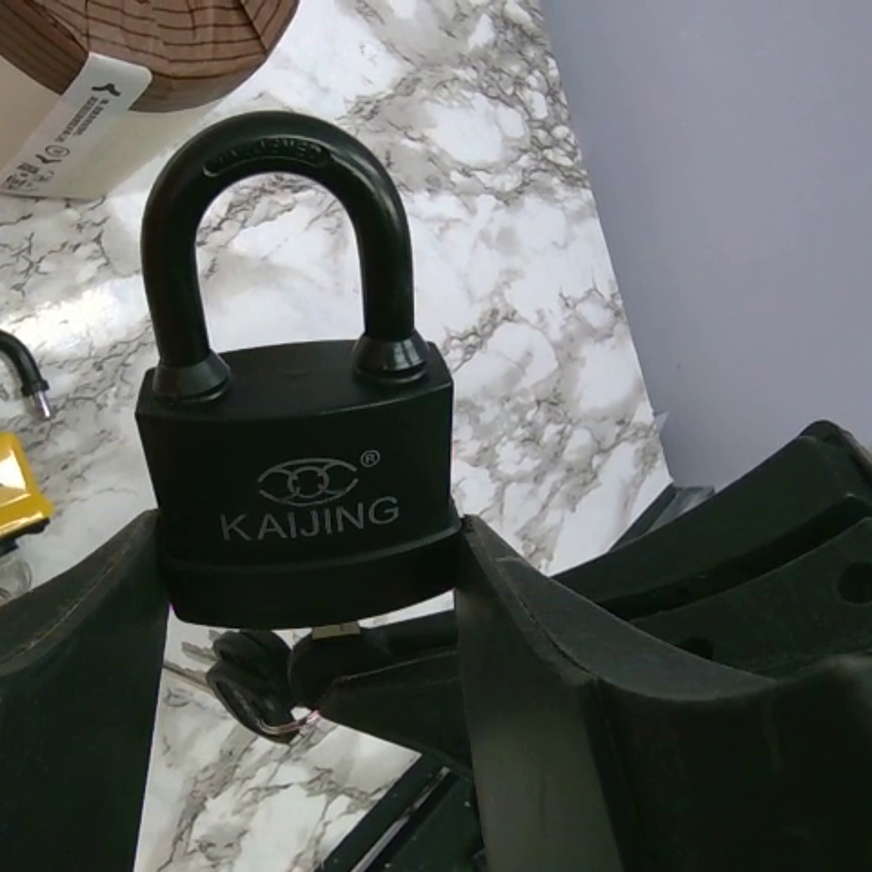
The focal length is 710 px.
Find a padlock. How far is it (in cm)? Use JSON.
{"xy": [298, 458], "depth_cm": 11.8}
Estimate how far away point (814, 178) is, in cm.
50.7
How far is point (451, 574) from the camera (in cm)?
13.6
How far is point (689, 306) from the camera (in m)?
0.601
